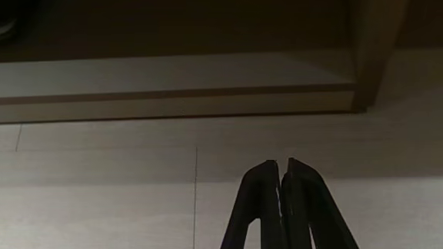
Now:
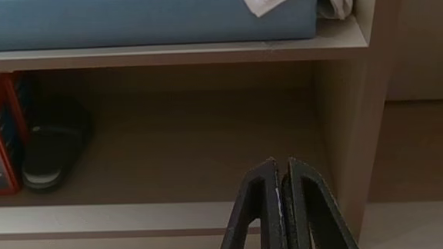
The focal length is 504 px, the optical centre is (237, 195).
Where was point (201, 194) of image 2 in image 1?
[190, 45]
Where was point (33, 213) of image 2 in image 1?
out of view
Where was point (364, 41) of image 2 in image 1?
out of view
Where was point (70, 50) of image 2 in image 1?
out of view
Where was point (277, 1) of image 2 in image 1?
out of view
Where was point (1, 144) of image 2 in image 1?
out of view
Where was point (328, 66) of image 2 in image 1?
out of view
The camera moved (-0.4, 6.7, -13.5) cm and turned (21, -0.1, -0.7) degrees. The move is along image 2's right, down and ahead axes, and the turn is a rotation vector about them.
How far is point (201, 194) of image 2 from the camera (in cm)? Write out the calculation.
In image 1: (190, 45)
Lens distortion: small
Corrected for the turn = (190, 45) rotated by (-21, 0.1, 0.7) degrees = (193, 233)
Parallax in y = 233 − 194 = 39 px
Pixels from centre = 233 − 195 = 38 px
Depth = (focal length × move down − pixels from centre × move ahead) / parallax = (504 × 6.7 − 38 × (-13.5)) / 39 = (3376.8 − (-513)) / 39 = 3889.8 / 39 = 99.7 cm
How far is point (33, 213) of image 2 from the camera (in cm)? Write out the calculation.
In image 1: out of view, so can't triangulate
Estimated depth ≈ 98.5 cm
